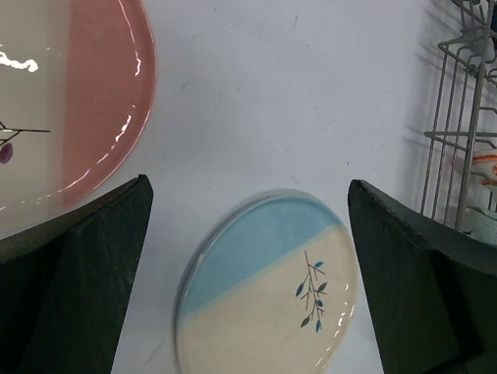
Suppose the picture is shown in a mirror. Does the pink plate near (54, 54) then appear on the right?
yes

Would nudging the camera rightward bring the orange-patterned bowl near (491, 162) closer to the middle of the view?
yes

